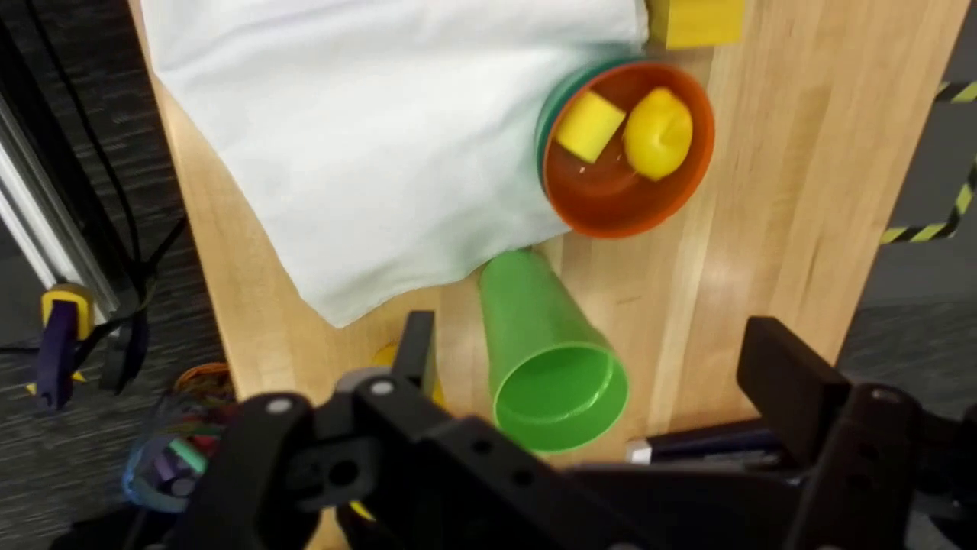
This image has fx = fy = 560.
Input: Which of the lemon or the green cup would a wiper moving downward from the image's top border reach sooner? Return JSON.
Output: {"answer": "the lemon"}
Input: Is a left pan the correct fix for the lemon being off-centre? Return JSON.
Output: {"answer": "no"}
